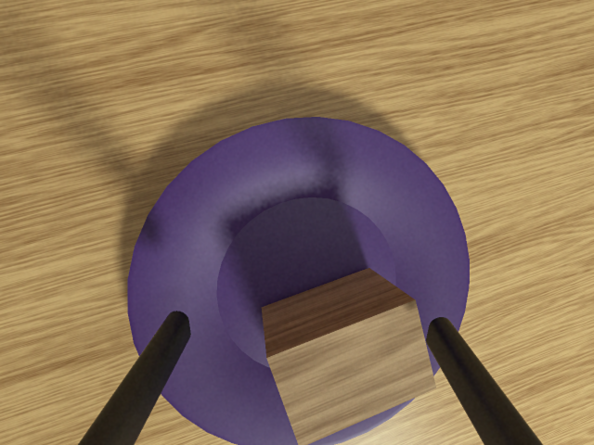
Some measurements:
Comparing the block near <345, 353> and the plate near <280, 246>, the more distant object is the plate.
The distance from the camera to pixel <194, 93> is 154 millimetres.
Comparing pixel <358, 324> with pixel <57, 172>, the nearer to the camera is pixel <358, 324>.
Along the camera's viewing axis, pixel <171, 36> is 148 millimetres out.
The image puts pixel <61, 7> at a depth of 138 millimetres.
